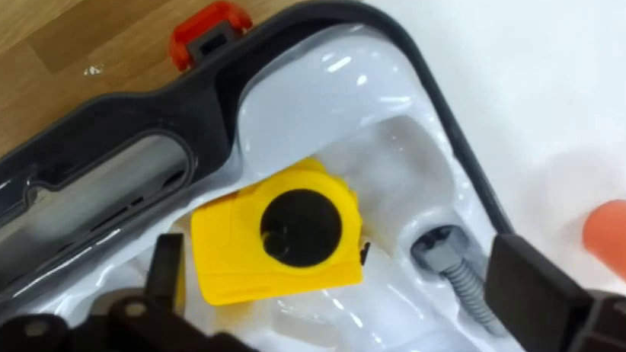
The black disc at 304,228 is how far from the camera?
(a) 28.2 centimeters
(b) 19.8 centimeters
b
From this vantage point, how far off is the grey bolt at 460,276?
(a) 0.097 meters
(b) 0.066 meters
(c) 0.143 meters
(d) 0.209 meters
d
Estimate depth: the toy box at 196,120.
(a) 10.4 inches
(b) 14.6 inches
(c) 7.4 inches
c
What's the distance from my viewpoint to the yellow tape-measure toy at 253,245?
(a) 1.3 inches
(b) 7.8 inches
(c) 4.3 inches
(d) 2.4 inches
b
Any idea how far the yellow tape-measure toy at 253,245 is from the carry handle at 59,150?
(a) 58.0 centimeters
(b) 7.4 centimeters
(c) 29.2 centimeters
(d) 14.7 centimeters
b
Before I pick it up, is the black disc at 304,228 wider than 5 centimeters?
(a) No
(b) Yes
a
